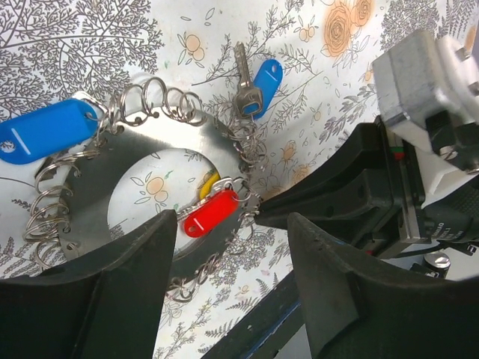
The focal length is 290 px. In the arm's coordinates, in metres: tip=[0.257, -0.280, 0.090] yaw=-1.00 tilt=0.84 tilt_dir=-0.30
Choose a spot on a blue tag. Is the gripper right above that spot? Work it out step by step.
Blue tag: at (42, 132)
Going straight down, the gripper lands at: (163, 178)
Gap right in the image ~ -0.066 m
Gap up in the image ~ 0.042 m
Image right, in the arm's axes = (cos(yaw), sin(yaw)) = (cos(-1.00), sin(-1.00)) = (0.540, -0.841)
Image up, in the arm's axes = (-sin(yaw), cos(yaw)) = (0.841, 0.540)
Move = gap right * image right + gap up * image up = -0.066 * (0.540, -0.841) + 0.042 * (0.841, 0.540) = (0.000, 0.078) m
Goal = tip + move = (0.257, -0.280) + (0.000, 0.078) = (0.257, -0.202) m
Distance to move = sqrt(0.000**2 + 0.078**2) = 0.078 m
Lined up (within 0.02 m)? 0.078 >= 0.02, so no
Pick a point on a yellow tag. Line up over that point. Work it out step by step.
Yellow tag: at (215, 177)
Going straight down, the gripper lands at: (163, 178)
Gap right in the image ~ 0.042 m
Gap up in the image ~ -0.008 m
Image right, in the arm's axes = (cos(yaw), sin(yaw)) = (cos(-1.00), sin(-1.00)) = (0.540, -0.841)
Image up, in the arm's axes = (-sin(yaw), cos(yaw)) = (0.841, 0.540)
Move = gap right * image right + gap up * image up = 0.042 * (0.540, -0.841) + (-0.008) * (0.841, 0.540) = (0.016, -0.040) m
Goal = tip + move = (0.257, -0.280) + (0.016, -0.040) = (0.273, -0.320) m
Distance to move = sqrt(0.016**2 + (-0.040)**2) = 0.043 m
Already lined up (within 0.02 m)? 0.043 >= 0.02, so no
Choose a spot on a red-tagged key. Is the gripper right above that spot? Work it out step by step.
Red-tagged key: at (220, 207)
Going straight down, the gripper lands at: (163, 178)
Gap right in the image ~ 0.040 m
Gap up in the image ~ -0.029 m
Image right, in the arm's axes = (cos(yaw), sin(yaw)) = (cos(-1.00), sin(-1.00)) = (0.540, -0.841)
Image up, in the arm's axes = (-sin(yaw), cos(yaw)) = (0.841, 0.540)
Move = gap right * image right + gap up * image up = 0.040 * (0.540, -0.841) + (-0.029) * (0.841, 0.540) = (-0.003, -0.049) m
Goal = tip + move = (0.257, -0.280) + (-0.003, -0.049) = (0.254, -0.329) m
Distance to move = sqrt((-0.003)**2 + (-0.049)**2) = 0.049 m
Lined up (within 0.02 m)? 0.049 >= 0.02, so no
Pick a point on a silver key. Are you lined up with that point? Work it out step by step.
Silver key: at (248, 99)
Going straight down, the gripper lands at: (163, 178)
Gap right in the image ~ 0.070 m
Gap up in the image ~ 0.049 m
Image right, in the arm's axes = (cos(yaw), sin(yaw)) = (cos(-1.00), sin(-1.00)) = (0.540, -0.841)
Image up, in the arm's axes = (-sin(yaw), cos(yaw)) = (0.841, 0.540)
Move = gap right * image right + gap up * image up = 0.070 * (0.540, -0.841) + 0.049 * (0.841, 0.540) = (0.079, -0.032) m
Goal = tip + move = (0.257, -0.280) + (0.079, -0.032) = (0.336, -0.312) m
Distance to move = sqrt(0.079**2 + (-0.032)**2) = 0.085 m
Lined up (within 0.02 m)? 0.085 >= 0.02, so no
